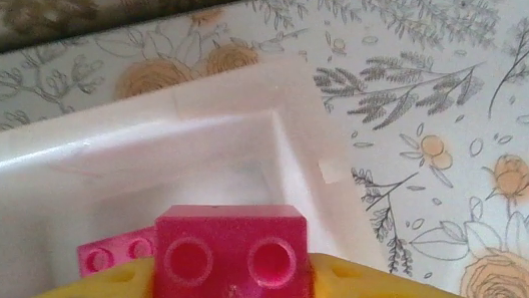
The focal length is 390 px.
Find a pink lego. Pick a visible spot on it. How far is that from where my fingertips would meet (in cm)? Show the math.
Where the fingertips would meet: at (234, 274), depth ~ 9.3 cm
Pink lego: at (231, 291), depth ~ 7.7 cm
Forward = object depth - fingertip depth = 7.7 - 9.3 = -1.6 cm
Right of the fingertips ~ -0.1 cm
Down from the fingertips ~ -0.3 cm
Distance = sqrt(forward**2 + right**2 + down**2) = sqrt((-1.6)**2 + (-0.1)**2 + (-0.3)**2) = 1.6 cm
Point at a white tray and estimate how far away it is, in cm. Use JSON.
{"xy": [2, 206], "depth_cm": 12.0}
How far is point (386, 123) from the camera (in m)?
0.19
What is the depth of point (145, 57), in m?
0.20
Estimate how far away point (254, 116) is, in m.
0.12
